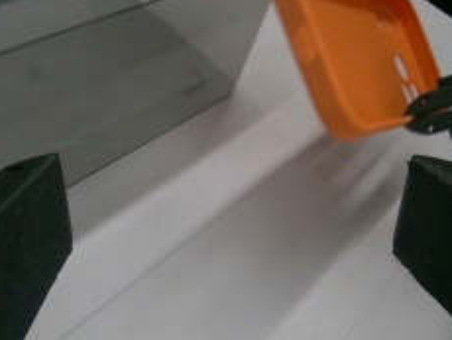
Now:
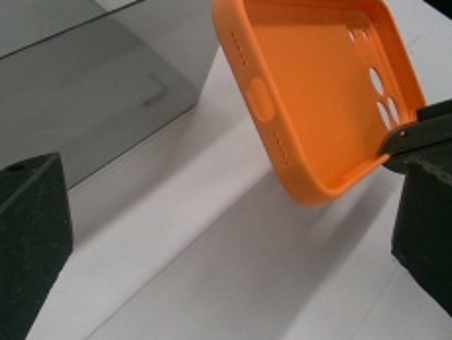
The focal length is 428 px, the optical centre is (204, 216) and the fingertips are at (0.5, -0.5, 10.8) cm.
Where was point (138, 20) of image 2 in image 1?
[181, 20]
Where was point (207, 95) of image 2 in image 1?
[242, 85]
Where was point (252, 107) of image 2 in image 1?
[297, 50]
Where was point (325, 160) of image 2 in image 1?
[359, 106]
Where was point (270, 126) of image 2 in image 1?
[312, 66]
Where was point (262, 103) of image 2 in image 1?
[305, 46]
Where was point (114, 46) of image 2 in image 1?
[159, 41]
